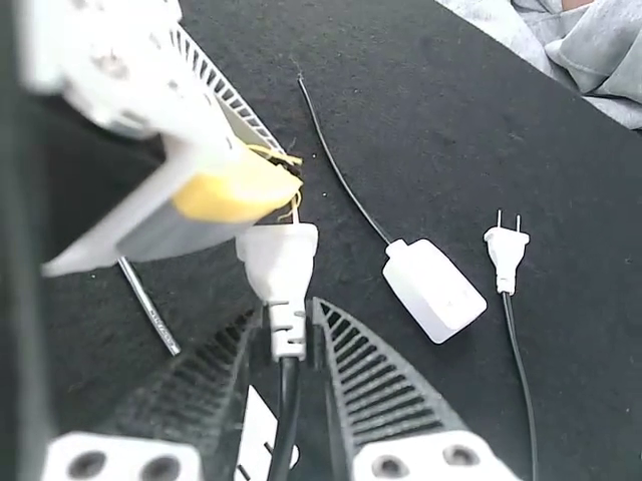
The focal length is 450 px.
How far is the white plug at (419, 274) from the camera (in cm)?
22.3
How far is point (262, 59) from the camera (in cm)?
30.4
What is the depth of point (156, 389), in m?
0.089
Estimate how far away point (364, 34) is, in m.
0.347
